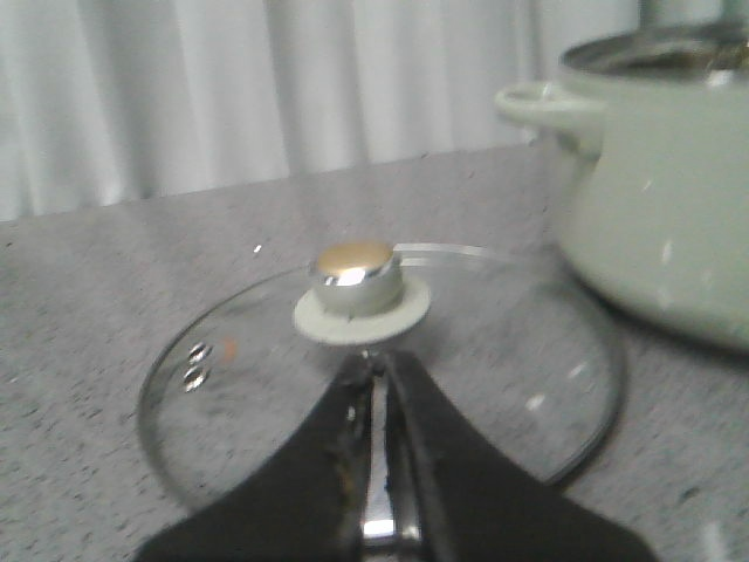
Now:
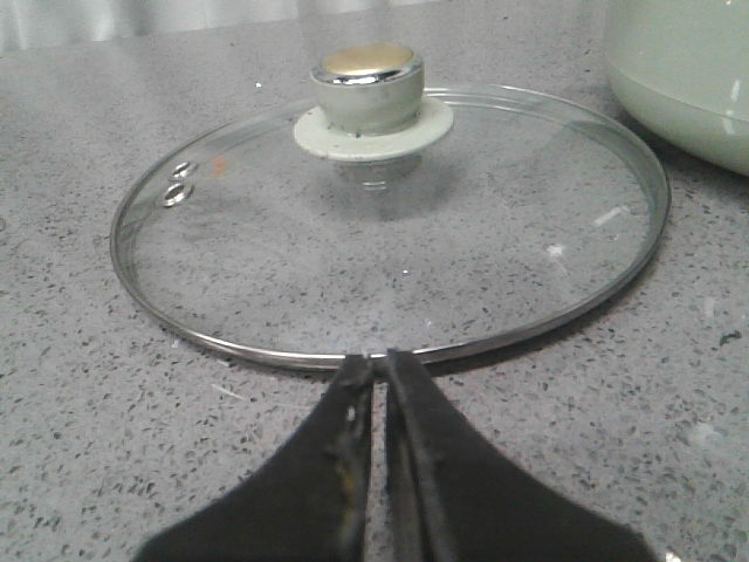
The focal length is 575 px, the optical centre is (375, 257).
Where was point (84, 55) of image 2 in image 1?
[95, 222]
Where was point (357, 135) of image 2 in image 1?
[350, 317]
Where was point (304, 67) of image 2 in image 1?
[298, 228]
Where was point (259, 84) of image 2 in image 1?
[258, 248]
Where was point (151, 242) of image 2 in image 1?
[173, 418]
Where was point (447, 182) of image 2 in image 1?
[434, 344]
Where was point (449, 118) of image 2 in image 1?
[428, 299]
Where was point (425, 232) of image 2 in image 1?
hidden
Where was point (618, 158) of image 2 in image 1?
[579, 316]
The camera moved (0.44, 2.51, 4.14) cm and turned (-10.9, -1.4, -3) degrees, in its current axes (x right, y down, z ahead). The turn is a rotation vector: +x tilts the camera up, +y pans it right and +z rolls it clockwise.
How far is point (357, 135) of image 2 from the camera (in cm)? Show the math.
Same point in image 1: (350, 317)
Lens distortion: small
Corrected for the turn = (350, 317) rotated by (10.9, 1.4, 3) degrees = (364, 206)
Shift in y = 206 - 135 = 71 px
Pixels from centre = 206 - 257 = -51 px
Depth = (focal length * move down - pixels from centre * move ahead) / shift = (575 * 2.51 - (-51) * 4.14) / 71 = (1443.25 - (-211.14)) / 71 = 1654.39 / 71 = 23.3 cm
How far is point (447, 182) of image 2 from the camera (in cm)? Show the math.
Same point in image 1: (434, 344)
Lens distortion: small
Corrected for the turn = (434, 344) rotated by (10.9, 1.4, 3) degrees = (446, 237)
Shift in y = 237 - 182 = 55 px
Pixels from centre = 237 - 257 = -20 px
Depth = (focal length * move down - pixels from centre * move ahead) / shift = (575 * 2.51 - (-20) * 4.14) / 55 = (1443.25 - (-82.8)) / 55 = 1526.05 / 55 = 27.7 cm
